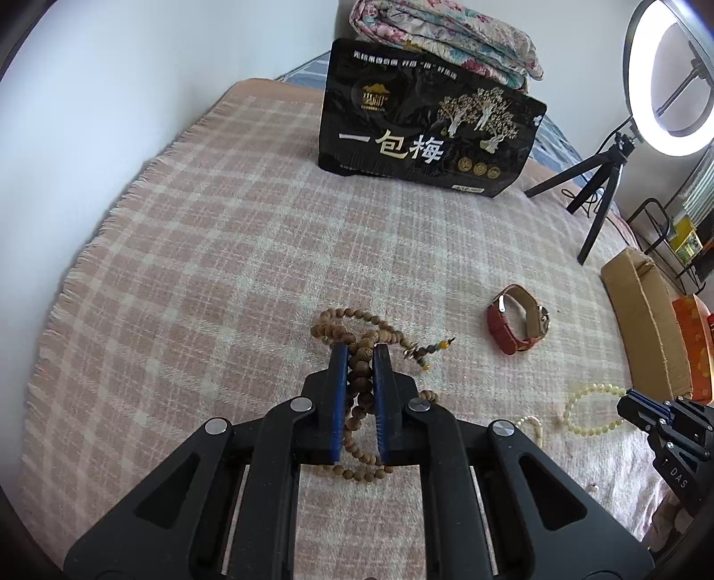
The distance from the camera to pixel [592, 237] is 28.3 cm.
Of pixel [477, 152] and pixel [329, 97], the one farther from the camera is pixel [477, 152].
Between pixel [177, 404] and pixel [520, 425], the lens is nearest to pixel [177, 404].
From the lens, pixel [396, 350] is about 18.5 cm away.
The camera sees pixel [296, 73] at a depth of 51.3 cm.
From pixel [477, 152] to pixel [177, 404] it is 35.2 cm.
